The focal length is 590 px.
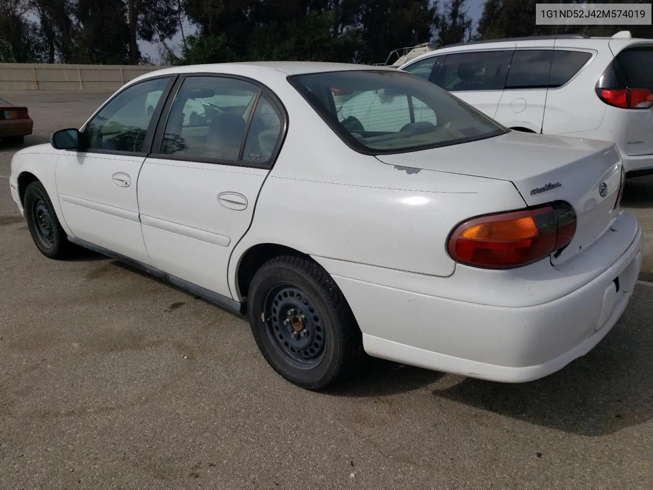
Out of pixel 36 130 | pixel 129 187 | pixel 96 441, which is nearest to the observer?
pixel 96 441

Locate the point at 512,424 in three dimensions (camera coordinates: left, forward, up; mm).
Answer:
(-850, 2682, -817)

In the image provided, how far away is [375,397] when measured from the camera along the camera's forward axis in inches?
115

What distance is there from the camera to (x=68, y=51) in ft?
133

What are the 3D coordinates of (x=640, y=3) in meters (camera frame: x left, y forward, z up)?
(-20.34, 38.14, 15.64)

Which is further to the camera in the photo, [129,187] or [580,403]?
[129,187]

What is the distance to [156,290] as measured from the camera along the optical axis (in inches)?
174

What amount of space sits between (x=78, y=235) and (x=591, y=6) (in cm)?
2787

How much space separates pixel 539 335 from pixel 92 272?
3740 mm

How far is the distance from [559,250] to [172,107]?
2417mm

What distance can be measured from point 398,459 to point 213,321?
178cm

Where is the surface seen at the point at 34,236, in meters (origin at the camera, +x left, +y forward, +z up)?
(2.57, 5.19, 0.08)

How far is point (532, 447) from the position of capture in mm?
2518

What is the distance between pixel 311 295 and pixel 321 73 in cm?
130

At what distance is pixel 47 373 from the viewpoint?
10.7 ft

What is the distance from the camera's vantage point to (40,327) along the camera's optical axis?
3828 millimetres

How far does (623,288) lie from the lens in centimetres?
278

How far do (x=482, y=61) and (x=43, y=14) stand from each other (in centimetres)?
4091

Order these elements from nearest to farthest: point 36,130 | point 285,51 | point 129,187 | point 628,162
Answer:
point 129,187 → point 628,162 → point 36,130 → point 285,51

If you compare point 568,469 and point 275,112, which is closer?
point 568,469

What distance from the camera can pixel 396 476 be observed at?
2.37 meters

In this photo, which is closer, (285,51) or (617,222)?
(617,222)

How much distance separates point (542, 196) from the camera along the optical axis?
2.31 m
